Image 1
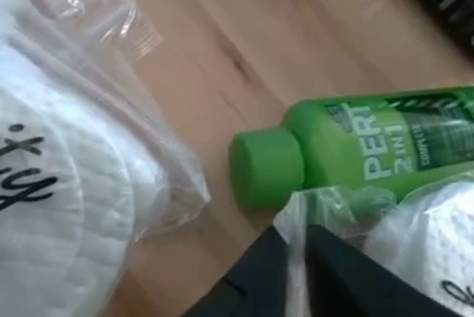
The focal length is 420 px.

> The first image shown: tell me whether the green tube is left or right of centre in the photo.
right
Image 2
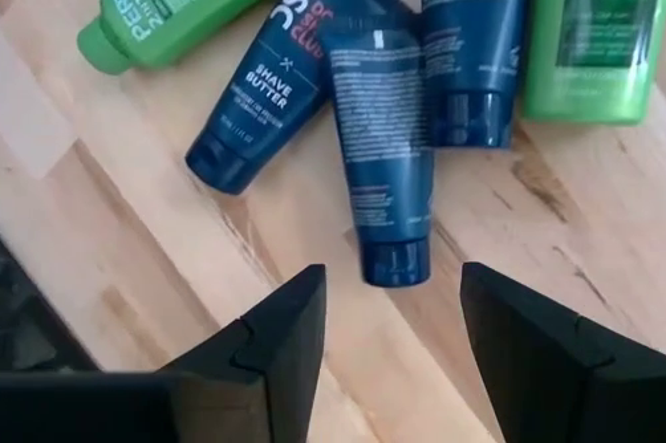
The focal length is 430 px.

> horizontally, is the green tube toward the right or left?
right
